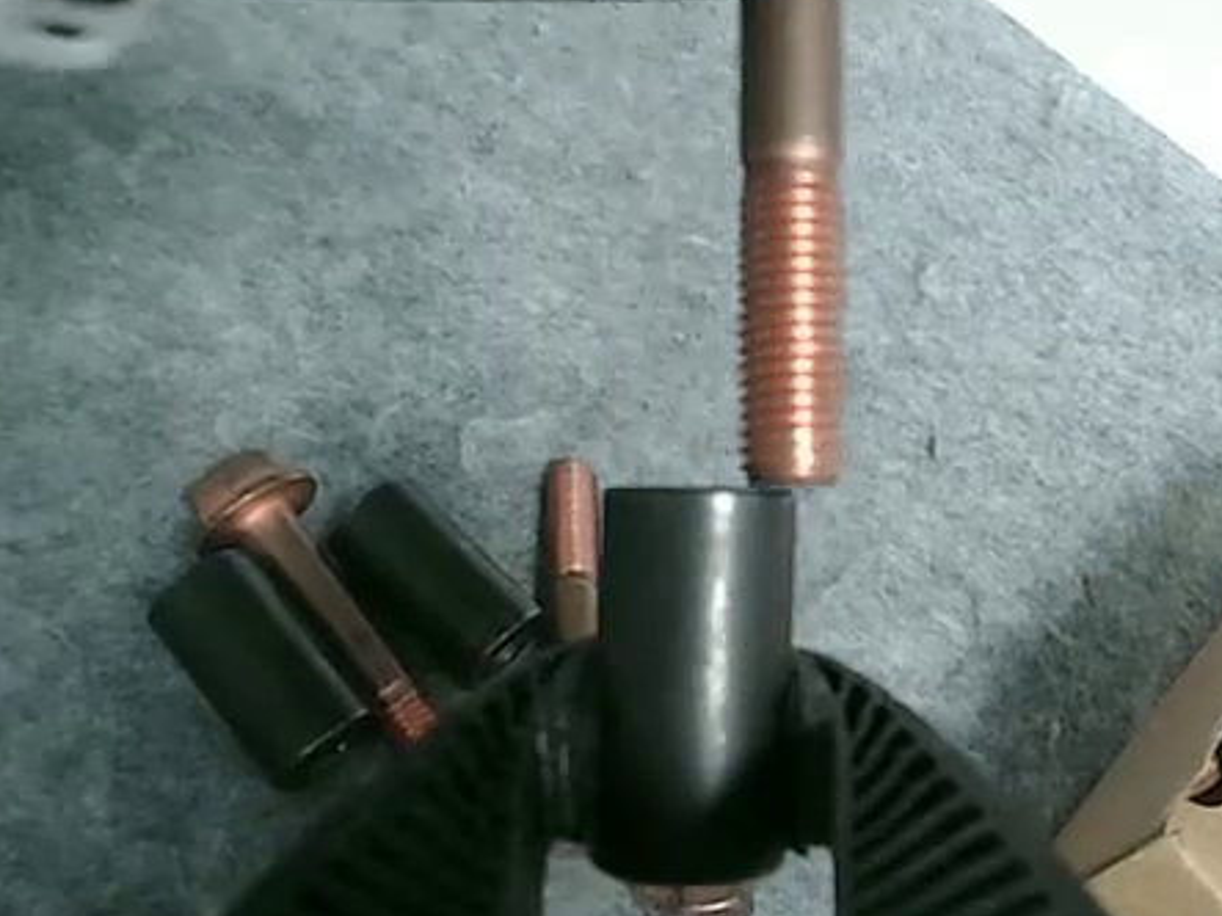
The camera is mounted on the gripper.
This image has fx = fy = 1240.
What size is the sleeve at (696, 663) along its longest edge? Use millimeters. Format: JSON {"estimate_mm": 36}
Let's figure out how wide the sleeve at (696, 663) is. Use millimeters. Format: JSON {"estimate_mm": 18}
